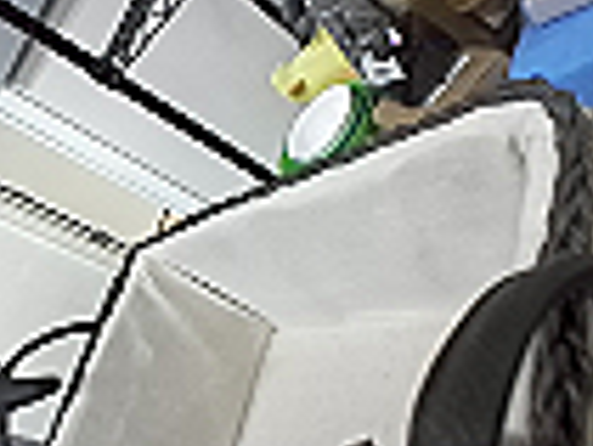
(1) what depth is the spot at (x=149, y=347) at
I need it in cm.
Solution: 39.3
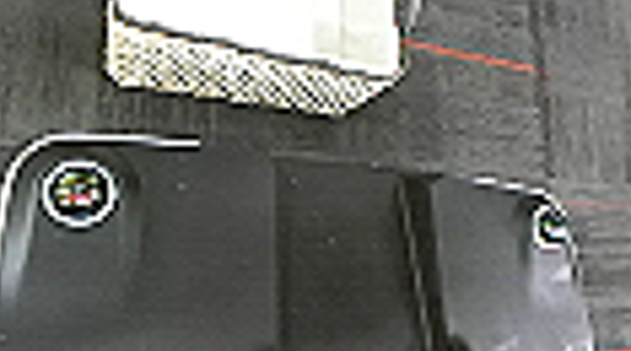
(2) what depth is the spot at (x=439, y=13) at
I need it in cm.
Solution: 99.0
